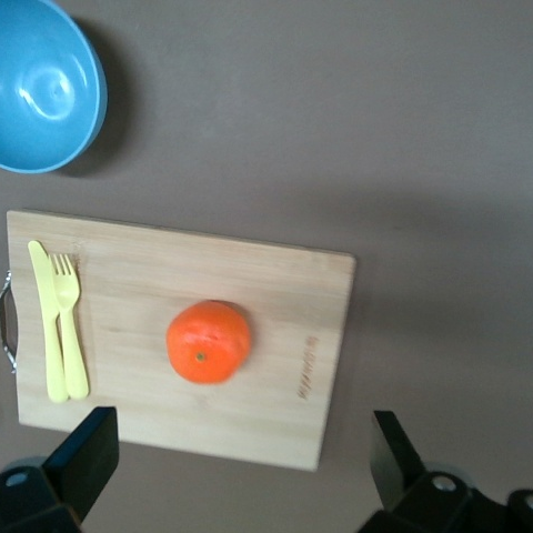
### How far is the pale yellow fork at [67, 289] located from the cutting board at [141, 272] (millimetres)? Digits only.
77

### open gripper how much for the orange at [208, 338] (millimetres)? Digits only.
74

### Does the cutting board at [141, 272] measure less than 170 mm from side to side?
No.

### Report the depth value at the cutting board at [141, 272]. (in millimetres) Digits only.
412

